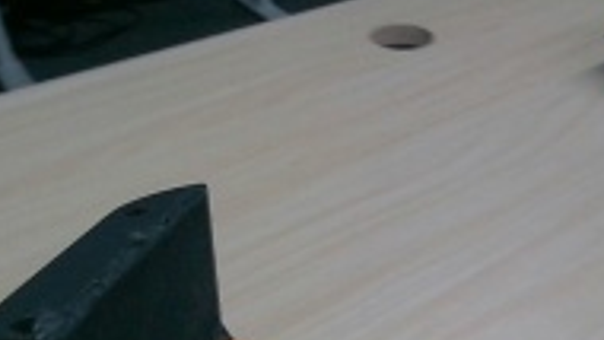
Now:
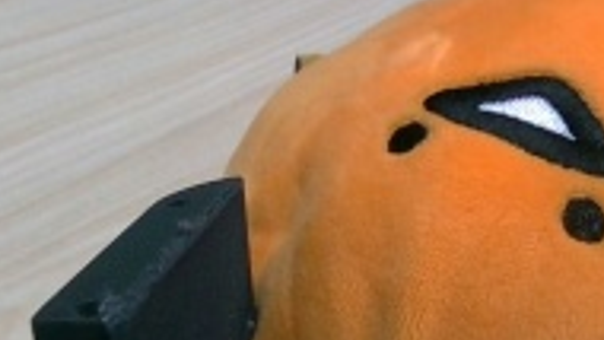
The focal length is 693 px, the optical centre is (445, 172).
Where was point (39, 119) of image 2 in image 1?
[386, 259]
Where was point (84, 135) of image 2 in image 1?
[417, 272]
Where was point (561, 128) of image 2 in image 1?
out of view
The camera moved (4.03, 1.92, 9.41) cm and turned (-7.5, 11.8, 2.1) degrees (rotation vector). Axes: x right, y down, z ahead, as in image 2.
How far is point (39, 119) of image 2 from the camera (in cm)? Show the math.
Match in image 1: (386, 259)
Lens distortion: small
With the camera's turn undone = (386, 259) rotated by (7.5, -11.8, -2.1) degrees = (240, 174)
Shift in x = 240 - 39 = 201 px
Pixels from centre = 240 - 445 = -205 px
Depth = (focal length × move right - pixels from centre × move ahead) / shift = (693 × 4.03 - (-205) × 9.41) / 201 = (2792.79 - (-1929.05)) / 201 = 4721.84 / 201 = 23.5 cm
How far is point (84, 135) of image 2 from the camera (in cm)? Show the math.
Match in image 1: (417, 272)
Lens distortion: small
With the camera's turn undone = (417, 272) rotated by (7.5, -11.8, -2.1) degrees = (274, 186)
Shift in x = 274 - 84 = 190 px
Pixels from centre = 274 - 445 = -171 px
Depth = (focal length × move right - pixels from centre × move ahead) / shift = (693 × 4.03 - (-171) × 9.41) / 190 = (2792.79 - (-1609.11)) / 190 = 4401.9 / 190 = 23.2 cm
